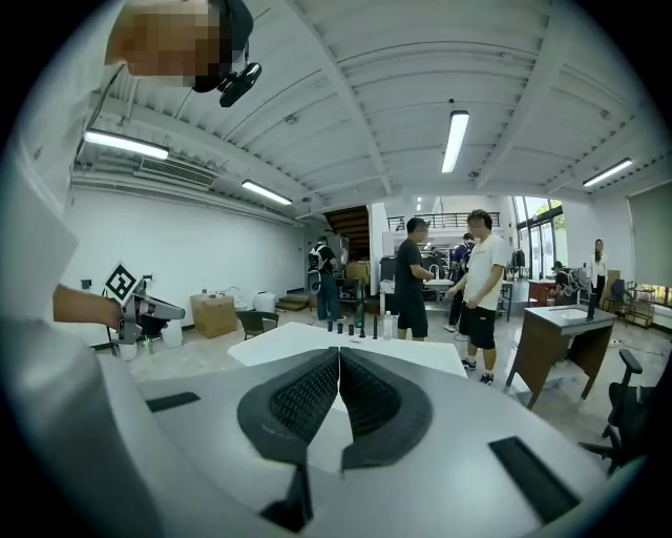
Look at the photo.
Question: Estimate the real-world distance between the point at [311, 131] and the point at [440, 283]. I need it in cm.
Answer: 349.4 centimetres.

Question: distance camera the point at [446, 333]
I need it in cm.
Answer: 229.5 centimetres.

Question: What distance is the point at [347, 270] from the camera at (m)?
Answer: 3.947 metres.

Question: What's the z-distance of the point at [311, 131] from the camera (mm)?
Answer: 1730 millimetres.

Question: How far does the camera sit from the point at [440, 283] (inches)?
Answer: 116.1 inches.

